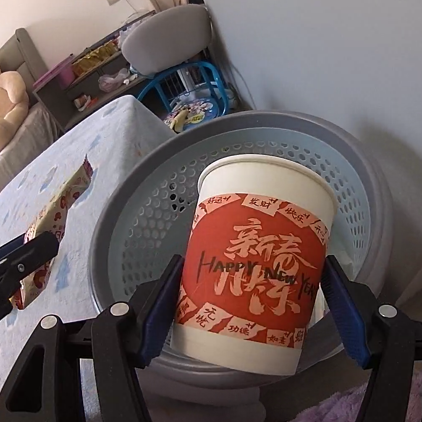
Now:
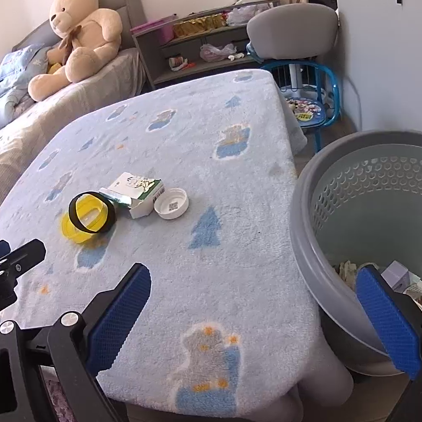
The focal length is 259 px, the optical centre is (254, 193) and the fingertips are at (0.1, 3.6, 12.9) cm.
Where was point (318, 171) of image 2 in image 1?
[114, 206]
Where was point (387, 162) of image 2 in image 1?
[208, 158]
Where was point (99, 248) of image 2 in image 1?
[15, 308]
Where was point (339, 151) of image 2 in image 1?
[143, 170]
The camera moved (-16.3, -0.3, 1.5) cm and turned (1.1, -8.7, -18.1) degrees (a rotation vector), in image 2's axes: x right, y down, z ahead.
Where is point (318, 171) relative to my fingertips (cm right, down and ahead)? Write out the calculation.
Match in image 1: (114, 206)
Lens distortion: too large to triangulate
Estimated depth ≈ 24.4 cm
Right of the camera ≈ 6.2 cm
Down from the camera ≈ -2.1 cm
From the fingertips = (right, down, depth) - fingertips = (6.2, -2.1, 24.4) - (0.1, 3.6, 12.9) = (6.1, -5.7, 11.5) cm
Is that point where the fingertips would close? no
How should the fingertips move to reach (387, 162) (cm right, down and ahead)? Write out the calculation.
Match in image 1: (208, 158)
Lens distortion: too large to triangulate
Estimated depth ≈ 29.9 cm
Right of the camera ≈ 17.1 cm
Down from the camera ≈ -4.1 cm
From the fingertips = (right, down, depth) - fingertips = (17.1, -4.1, 29.9) - (0.1, 3.6, 12.9) = (17.0, -7.7, 17.0) cm
Is that point where the fingertips would close? no
